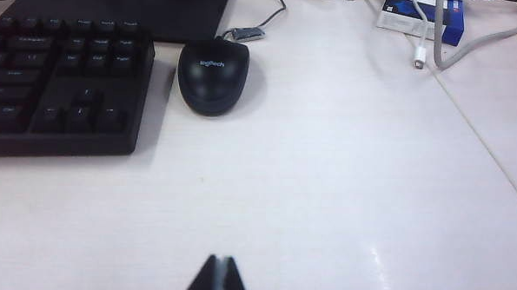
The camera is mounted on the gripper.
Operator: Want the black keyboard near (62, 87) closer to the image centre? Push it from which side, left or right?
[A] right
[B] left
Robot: [B] left
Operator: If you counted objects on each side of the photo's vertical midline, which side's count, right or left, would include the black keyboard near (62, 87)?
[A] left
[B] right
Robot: [A] left
